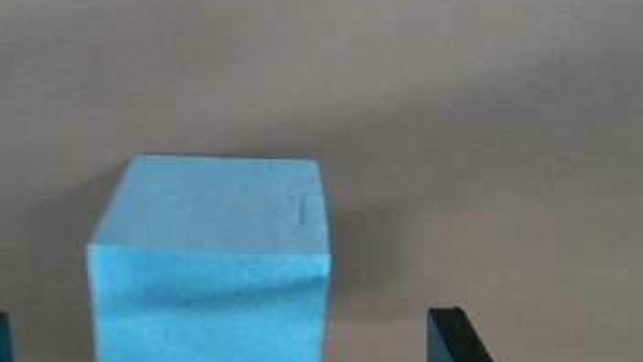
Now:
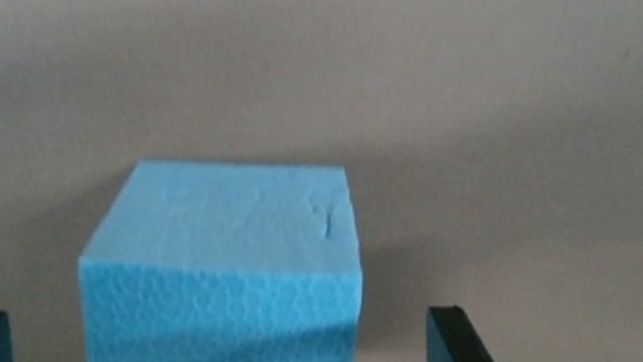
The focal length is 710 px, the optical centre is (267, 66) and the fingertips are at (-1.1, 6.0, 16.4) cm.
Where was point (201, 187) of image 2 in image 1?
[191, 179]
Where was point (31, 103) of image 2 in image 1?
[34, 100]
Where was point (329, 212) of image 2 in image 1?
[303, 201]
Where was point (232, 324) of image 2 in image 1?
[219, 299]
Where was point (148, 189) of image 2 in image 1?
[145, 181]
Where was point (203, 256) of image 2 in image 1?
[194, 241]
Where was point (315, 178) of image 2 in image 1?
[291, 169]
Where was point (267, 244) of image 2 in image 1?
[249, 229]
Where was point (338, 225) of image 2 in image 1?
[310, 213]
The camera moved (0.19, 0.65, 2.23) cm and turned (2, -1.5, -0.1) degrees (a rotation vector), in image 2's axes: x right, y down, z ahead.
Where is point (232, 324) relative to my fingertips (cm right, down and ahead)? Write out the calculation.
Same point in image 1: (219, 299)
Lens distortion: small
With the camera's turn undone = (219, 299) rotated by (-2, 1.5, 0.1) degrees = (237, 326)
Disparity in x = 237 - 232 = 5 px, too small to triangulate
Depth ≈ 14.2 cm
Right of the camera = (x - centre x) · depth / focal length = (232 - 267) · 14.2 / 710 = -0.7 cm
Down from the camera = (y - centre y) · depth / focal length = (324 - 66) · 14.2 / 710 = 5.2 cm
From the fingertips = (right, down, depth) - fingertips = (-0.7, 5.2, 14.2) - (-1.1, 6.0, 16.4) = (0.4, -0.8, -2.2) cm
Between the fingers? maybe
